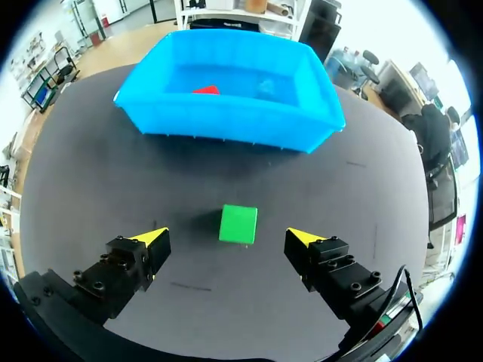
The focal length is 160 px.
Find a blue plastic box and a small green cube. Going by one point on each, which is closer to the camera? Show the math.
Blue plastic box: at (250, 73), depth ≈ 22.1 cm
Small green cube: at (238, 219), depth ≈ 12.9 cm
Depths: 12.9 < 22.1
Answer: small green cube
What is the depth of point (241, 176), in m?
0.17
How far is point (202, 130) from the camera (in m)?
0.16
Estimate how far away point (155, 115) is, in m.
0.14
